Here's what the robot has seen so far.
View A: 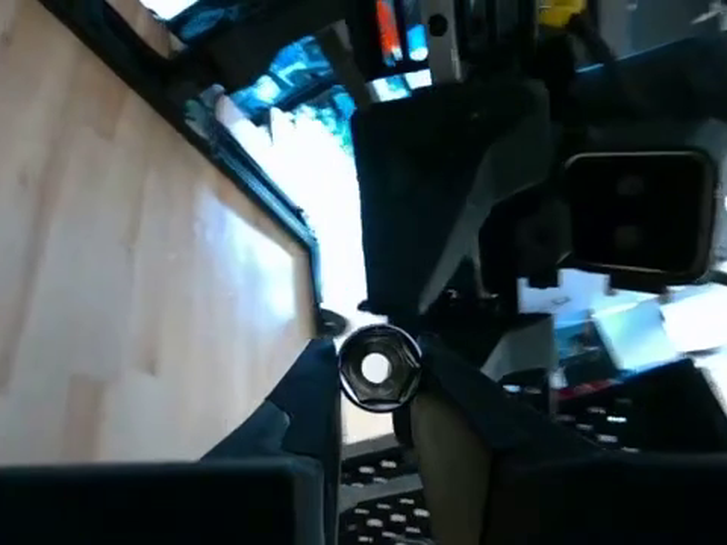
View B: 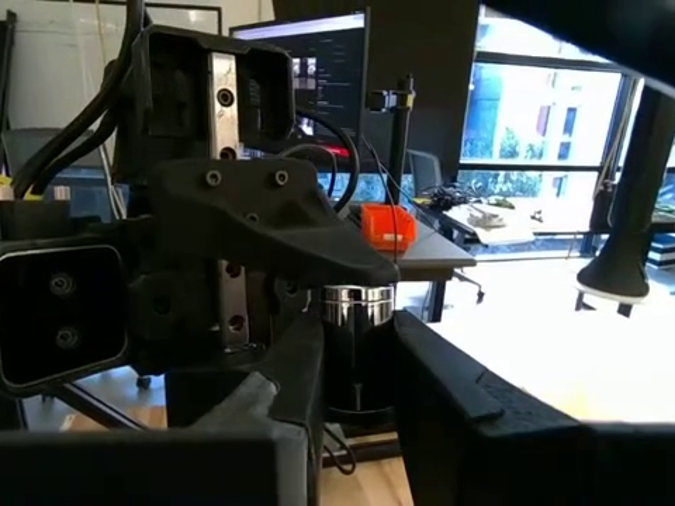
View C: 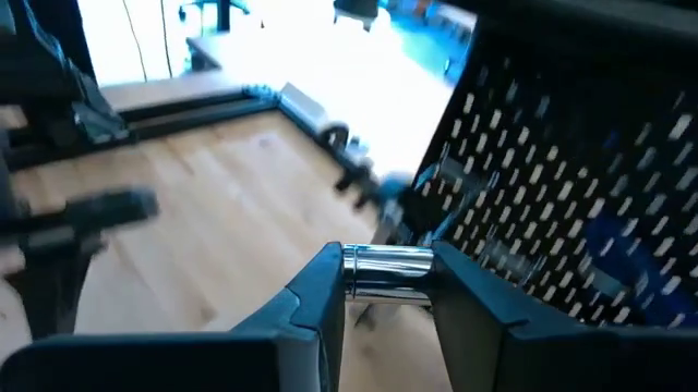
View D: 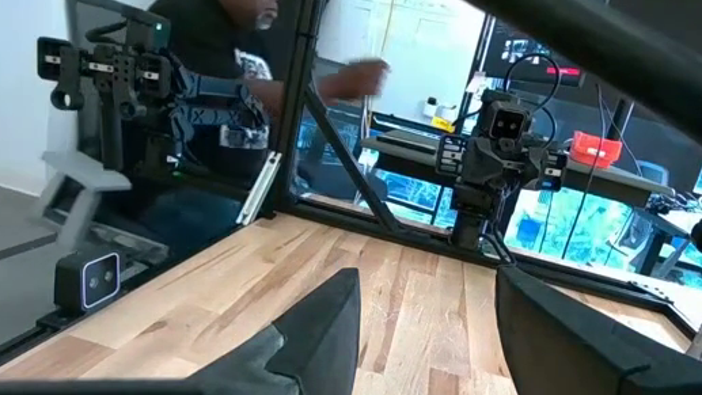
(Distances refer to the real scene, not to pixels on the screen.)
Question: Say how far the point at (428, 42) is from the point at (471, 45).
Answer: Looks like 0.271 meters.

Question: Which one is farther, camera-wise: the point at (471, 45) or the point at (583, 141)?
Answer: I think the point at (471, 45).

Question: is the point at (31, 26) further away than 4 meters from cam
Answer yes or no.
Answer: No.

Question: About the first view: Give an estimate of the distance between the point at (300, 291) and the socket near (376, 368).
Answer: I'd say 0.708 meters.

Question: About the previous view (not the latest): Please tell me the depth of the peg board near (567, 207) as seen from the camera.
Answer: Its depth is about 0.274 meters.

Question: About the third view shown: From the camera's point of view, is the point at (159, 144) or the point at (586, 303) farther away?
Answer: The point at (159, 144) is the more distant one.

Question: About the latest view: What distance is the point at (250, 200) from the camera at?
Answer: Looks like 0.764 meters.

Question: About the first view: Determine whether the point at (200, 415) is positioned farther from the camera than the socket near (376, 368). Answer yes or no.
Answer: Yes.

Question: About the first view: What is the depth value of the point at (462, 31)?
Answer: The depth is 0.158 meters.

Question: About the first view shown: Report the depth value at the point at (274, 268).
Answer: Estimated at 0.737 meters.

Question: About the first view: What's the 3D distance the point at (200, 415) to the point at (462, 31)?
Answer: Straight line: 0.425 meters.

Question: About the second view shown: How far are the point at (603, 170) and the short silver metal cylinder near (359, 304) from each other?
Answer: The distance is about 4.500 meters.

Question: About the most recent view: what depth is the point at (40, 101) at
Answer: I'd estimate 2.479 meters.

